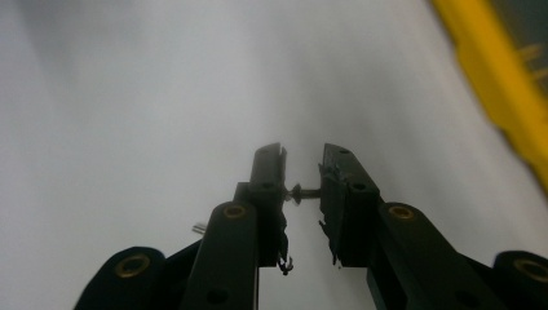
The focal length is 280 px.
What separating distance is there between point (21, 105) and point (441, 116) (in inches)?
10.97

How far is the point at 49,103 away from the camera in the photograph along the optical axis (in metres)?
0.186

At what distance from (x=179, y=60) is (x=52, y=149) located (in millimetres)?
101

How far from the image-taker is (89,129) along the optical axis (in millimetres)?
183

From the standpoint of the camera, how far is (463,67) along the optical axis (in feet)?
0.605

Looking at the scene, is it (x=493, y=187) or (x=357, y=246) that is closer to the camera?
(x=357, y=246)

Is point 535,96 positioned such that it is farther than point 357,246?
Yes

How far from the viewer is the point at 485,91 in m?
0.176

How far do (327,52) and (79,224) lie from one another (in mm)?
195

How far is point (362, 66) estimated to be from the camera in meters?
0.189

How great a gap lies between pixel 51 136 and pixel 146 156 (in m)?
0.065

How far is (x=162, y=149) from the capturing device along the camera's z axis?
181 mm

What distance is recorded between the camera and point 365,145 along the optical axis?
0.182 metres

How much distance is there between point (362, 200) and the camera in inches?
2.90

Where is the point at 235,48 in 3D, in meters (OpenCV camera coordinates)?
(-0.026, -0.072, 0.191)

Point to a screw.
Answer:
(304, 191)

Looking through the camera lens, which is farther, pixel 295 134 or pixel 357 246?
pixel 295 134

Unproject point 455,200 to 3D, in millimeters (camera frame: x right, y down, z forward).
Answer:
(116, 29, 177)
